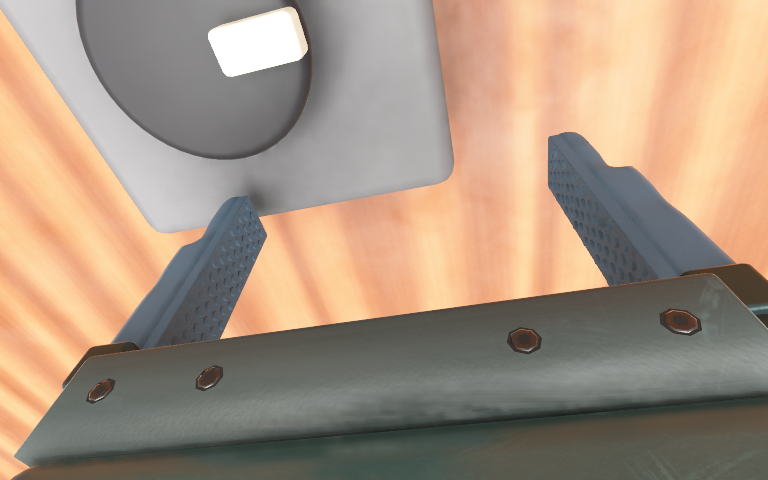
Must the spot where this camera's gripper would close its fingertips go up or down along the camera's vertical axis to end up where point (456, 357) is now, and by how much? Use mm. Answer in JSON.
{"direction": "down", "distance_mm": 36}

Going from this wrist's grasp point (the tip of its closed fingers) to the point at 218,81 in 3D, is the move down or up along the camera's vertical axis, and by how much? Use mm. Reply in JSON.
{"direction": "up", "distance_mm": 28}

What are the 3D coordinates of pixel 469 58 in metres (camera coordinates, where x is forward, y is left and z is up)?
(0.179, -0.038, 0.081)

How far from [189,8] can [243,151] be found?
0.041 metres

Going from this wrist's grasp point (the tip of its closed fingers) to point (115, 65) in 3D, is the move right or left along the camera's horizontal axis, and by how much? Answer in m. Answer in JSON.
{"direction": "left", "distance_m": 0.082}

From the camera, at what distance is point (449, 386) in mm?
55

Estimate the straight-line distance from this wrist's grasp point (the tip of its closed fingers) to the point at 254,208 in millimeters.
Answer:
56

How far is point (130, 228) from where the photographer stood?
24.1 cm

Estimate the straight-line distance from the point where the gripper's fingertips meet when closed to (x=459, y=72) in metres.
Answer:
0.072

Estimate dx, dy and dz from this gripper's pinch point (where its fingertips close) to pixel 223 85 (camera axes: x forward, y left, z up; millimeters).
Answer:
(-33, 52, 27)

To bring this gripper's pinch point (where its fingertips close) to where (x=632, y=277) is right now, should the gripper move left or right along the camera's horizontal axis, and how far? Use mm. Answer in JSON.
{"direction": "right", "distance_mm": 51}

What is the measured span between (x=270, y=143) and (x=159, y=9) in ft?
0.146

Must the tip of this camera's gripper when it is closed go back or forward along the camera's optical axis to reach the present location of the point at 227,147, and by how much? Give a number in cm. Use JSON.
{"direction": "back", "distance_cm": 2.1}

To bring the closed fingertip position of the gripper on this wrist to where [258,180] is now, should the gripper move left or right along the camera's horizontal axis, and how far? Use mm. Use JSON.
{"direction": "left", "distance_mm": 55}

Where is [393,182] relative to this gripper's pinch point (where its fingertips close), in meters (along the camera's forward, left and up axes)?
(0.009, 0.000, 0.004)

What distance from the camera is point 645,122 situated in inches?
7.61

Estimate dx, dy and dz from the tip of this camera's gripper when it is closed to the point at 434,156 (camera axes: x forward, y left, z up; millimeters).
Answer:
(2, -15, 13)

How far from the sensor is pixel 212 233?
0.134 m

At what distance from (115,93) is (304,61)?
0.059 metres

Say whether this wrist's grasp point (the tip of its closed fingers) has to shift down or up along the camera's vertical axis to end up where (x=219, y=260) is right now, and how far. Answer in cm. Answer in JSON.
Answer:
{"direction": "down", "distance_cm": 2.5}
